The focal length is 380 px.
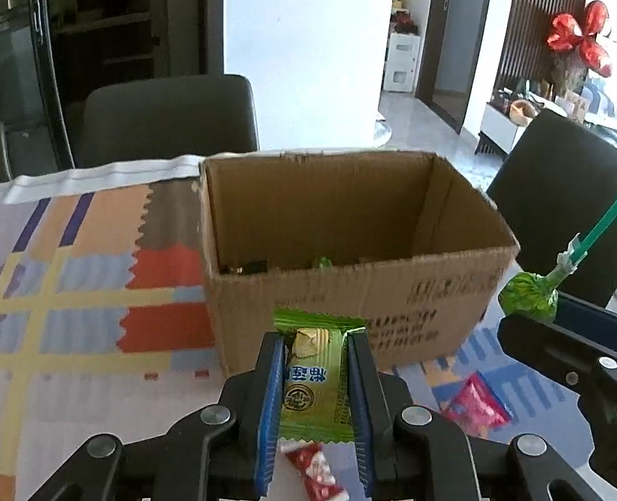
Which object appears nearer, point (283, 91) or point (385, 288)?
point (385, 288)

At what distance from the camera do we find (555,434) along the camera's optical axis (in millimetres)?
283

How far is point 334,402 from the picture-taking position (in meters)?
0.108

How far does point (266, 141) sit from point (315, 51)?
0.407 m

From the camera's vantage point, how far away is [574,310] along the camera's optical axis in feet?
0.424

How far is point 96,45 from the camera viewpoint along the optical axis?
253.7cm

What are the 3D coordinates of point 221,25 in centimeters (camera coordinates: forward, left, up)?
(112.4, 30.4, 77.7)

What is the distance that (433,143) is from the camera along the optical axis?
101.81 inches

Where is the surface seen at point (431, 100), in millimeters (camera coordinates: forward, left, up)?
(3345, -1188, 1459)

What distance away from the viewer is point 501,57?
80.64 inches

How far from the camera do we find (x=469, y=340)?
375 millimetres

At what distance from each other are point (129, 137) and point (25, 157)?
122.1 centimetres

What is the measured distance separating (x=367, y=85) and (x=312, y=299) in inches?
52.85

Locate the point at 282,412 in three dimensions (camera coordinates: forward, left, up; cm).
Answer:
(10.9, 0.8, -5.0)

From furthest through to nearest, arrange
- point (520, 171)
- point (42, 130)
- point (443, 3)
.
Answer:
point (443, 3), point (42, 130), point (520, 171)

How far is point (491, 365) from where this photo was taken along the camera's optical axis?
0.349 metres

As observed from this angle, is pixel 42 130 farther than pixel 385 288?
Yes

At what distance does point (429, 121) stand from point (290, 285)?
3.112m

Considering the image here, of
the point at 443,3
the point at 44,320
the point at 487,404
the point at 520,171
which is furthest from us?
the point at 443,3

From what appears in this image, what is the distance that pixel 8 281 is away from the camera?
38.9 cm

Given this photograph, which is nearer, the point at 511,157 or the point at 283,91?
the point at 511,157

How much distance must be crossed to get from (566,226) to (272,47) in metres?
1.097

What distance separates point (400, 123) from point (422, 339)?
9.156 ft
